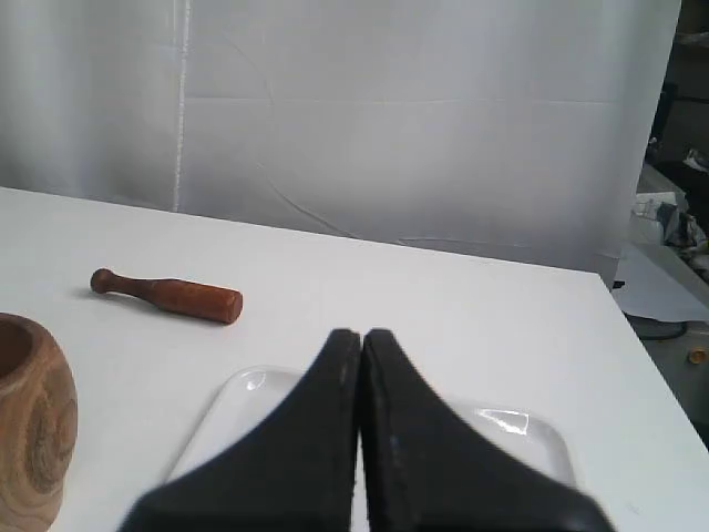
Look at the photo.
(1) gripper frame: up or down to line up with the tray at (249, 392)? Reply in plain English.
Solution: In the gripper's frame, pointing straight at the tray at (249, 392) requires the gripper to move down.
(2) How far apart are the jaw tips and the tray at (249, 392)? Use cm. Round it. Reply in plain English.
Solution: 33 cm in a straight line.
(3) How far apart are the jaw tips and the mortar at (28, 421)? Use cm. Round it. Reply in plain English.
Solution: 21 cm in a straight line.
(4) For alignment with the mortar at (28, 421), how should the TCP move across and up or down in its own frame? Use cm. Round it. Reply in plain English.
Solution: Go 15 cm to the left and 9 cm down.
